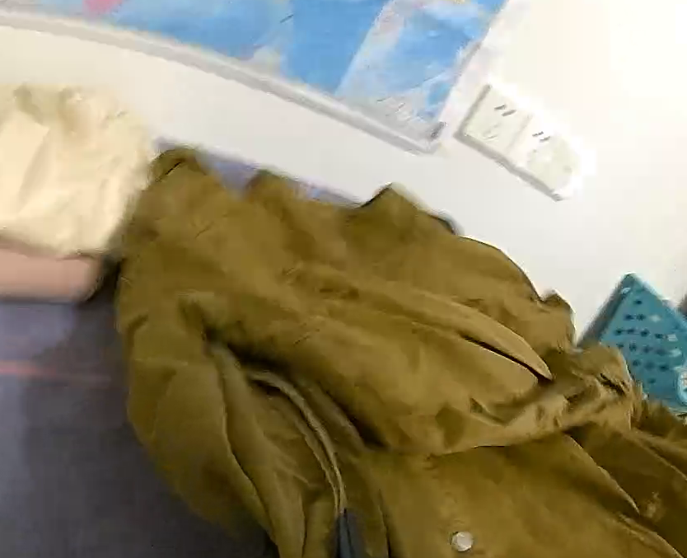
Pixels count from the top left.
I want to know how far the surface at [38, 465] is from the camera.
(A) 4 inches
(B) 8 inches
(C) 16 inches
(B)

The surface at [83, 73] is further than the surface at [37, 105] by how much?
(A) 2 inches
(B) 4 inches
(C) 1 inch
(B)

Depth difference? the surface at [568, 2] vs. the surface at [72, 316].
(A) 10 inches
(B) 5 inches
(A)

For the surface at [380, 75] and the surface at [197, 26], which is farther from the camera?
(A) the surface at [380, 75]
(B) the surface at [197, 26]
(A)

